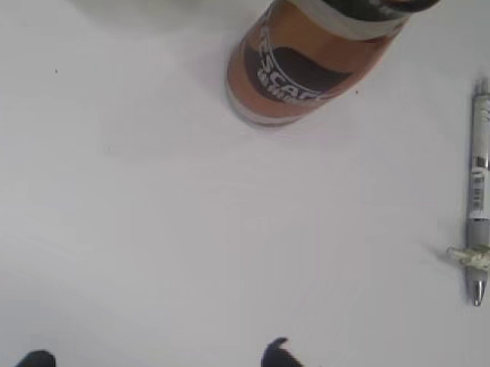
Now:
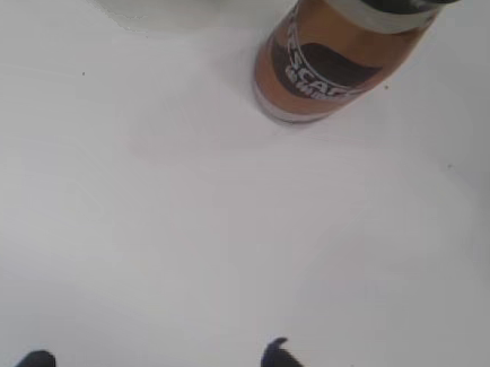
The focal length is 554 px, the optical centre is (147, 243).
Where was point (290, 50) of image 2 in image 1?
[262, 54]
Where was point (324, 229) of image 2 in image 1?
[294, 231]
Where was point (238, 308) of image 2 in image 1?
[210, 308]
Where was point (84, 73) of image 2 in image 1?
[57, 71]
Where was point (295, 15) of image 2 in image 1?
[268, 19]
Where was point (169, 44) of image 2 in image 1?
[144, 44]
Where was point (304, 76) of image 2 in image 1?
[275, 79]
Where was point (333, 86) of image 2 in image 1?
[304, 90]
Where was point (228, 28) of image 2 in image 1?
[203, 30]
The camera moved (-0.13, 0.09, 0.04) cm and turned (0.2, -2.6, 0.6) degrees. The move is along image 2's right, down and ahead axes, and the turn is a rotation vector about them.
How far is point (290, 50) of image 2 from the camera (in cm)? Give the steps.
Same point in image 1: (262, 54)
Lens distortion: small
Without the rotation = (262, 54) rotated by (-0.2, 2.6, -0.6) degrees = (286, 53)
Disparity in x = 286 − 290 = -4 px, too small to triangulate
Estimated depth ≈ 27.2 cm
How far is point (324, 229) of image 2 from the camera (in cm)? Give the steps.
Same point in image 1: (294, 231)
Lens distortion: small
Without the rotation = (294, 231) rotated by (-0.2, 2.6, -0.6) degrees = (321, 231)
Disparity in x = 321 − 324 = -3 px, too small to triangulate
Estimated depth ≈ 33.1 cm
